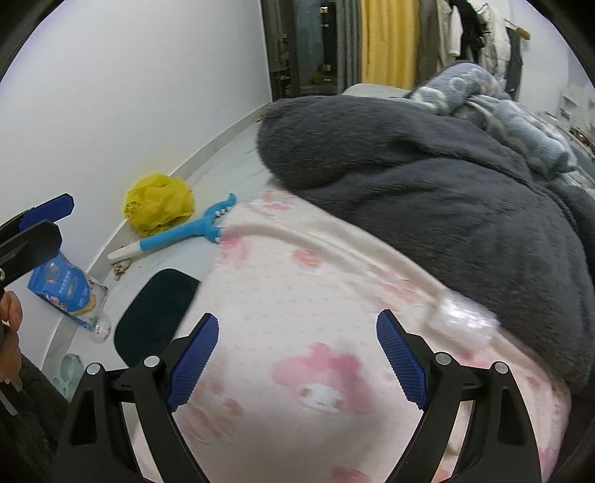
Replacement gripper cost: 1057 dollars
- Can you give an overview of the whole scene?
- The view looks across a bed with a pale, pink-printed cover and a heap of thick bedding on the right. A few items lie on the pale floor by a white wall on the left, and clothes hang in the background. Dark gripper jaws stick into the view from the edges.
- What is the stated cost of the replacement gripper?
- 1057 dollars
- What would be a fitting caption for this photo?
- Black gripper jaws reach over a bed with a pink-patterned cover and rumpled bedding.
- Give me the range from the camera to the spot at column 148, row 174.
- 937 mm.
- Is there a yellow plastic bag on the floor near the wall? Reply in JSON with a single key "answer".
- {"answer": "yes"}
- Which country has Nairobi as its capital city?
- Nairobi is the capital of Kenya.
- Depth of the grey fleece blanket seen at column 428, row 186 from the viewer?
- 173 mm.
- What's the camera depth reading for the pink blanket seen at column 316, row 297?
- 179 mm.
